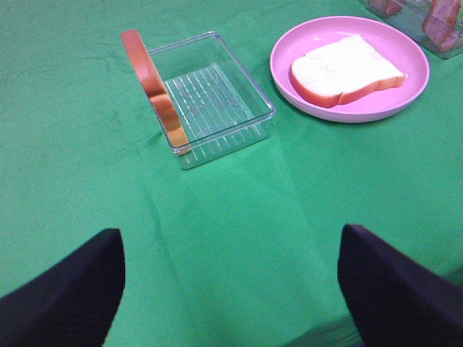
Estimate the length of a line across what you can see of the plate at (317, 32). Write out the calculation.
Real size ≈ 20.7 cm
Opposite edges: (270, 69), (429, 69)
Apparent size = 429 - 270 = 159 px
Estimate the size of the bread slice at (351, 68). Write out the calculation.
Real size ≈ 13.4 cm
Opposite edges: (294, 87), (384, 58)
Apparent size = √((384 - 294)² + (87 - 58)²) = 95 px
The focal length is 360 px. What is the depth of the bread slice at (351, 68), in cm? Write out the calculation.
Distance = focal length · real size / apparent size = 360 · 13.4 / 95 = 50.8 cm
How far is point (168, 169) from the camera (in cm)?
43.9
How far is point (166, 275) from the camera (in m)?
0.36
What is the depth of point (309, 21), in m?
0.56
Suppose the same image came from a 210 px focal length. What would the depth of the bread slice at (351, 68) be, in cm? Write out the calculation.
Distance = focal length · real size / apparent size = 210 · 13.4 / 95 = 29.6 cm
